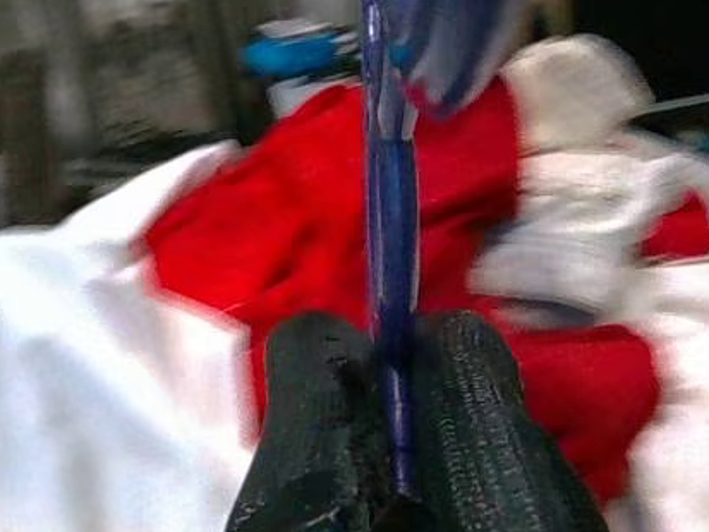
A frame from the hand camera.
Query: Kindly provide the distance between the point at (x=488, y=405) and the point at (x=548, y=174).
A. 17.2 centimeters B. 32.5 centimeters
Result: B. 32.5 centimeters
Query: From this vantage point, how far off is the point at (x=466, y=378)?
A. 4.3 centimeters B. 7.5 centimeters
Result: B. 7.5 centimeters
Query: how much further back is the point at (x=18, y=376) compared to the point at (x=488, y=405)
A. 12.3 centimeters B. 17.5 centimeters C. 8.7 centimeters D. 24.8 centimeters
Result: B. 17.5 centimeters
Query: Tell me how far into the scene the point at (x=40, y=333) sits, measured from the camera.
A. 5.9 centimeters B. 2.8 centimeters C. 12.1 centimeters D. 25.1 centimeters
Result: D. 25.1 centimeters
